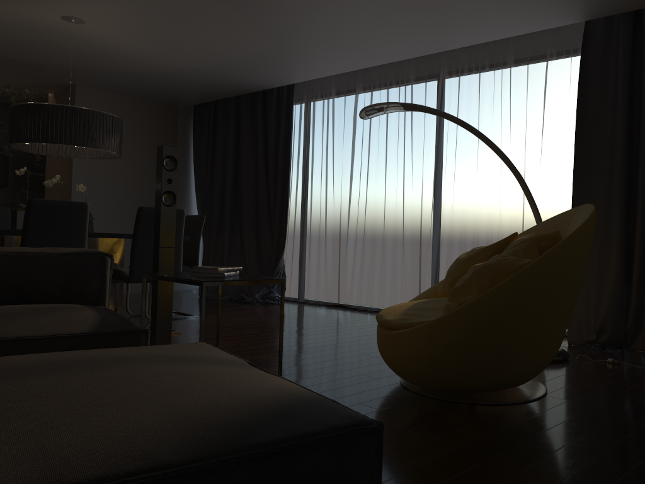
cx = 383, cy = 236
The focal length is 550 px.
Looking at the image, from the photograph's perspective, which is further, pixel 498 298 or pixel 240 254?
pixel 240 254

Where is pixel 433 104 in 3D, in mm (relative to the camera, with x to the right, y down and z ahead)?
(505, -1334, 5623)

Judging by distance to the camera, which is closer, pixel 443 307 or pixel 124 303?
pixel 443 307

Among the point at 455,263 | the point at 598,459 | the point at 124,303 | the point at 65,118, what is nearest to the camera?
the point at 598,459

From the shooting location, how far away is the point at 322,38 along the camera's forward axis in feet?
15.7

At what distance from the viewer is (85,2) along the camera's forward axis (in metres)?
4.19

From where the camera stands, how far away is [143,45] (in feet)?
16.8

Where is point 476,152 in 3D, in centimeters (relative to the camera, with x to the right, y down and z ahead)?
(90, -82, 536)

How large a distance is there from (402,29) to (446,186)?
5.30ft

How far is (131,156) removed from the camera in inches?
278

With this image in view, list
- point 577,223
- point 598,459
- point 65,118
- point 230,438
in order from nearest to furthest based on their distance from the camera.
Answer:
point 230,438 → point 598,459 → point 577,223 → point 65,118

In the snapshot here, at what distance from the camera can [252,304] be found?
21.0ft

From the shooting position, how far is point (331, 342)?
4.14 meters

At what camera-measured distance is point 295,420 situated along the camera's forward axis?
1.11m

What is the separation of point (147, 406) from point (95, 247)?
4074 mm

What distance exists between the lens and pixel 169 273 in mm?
2858

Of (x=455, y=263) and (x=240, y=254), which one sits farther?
(x=240, y=254)

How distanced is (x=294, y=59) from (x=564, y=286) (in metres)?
3.89

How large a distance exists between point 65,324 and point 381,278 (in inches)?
160

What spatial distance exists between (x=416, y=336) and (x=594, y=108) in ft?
9.27

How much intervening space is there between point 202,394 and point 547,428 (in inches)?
64.6

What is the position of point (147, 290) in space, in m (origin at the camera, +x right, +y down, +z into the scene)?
(-2.06, 0.47, 4.83)

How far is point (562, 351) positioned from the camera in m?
3.76
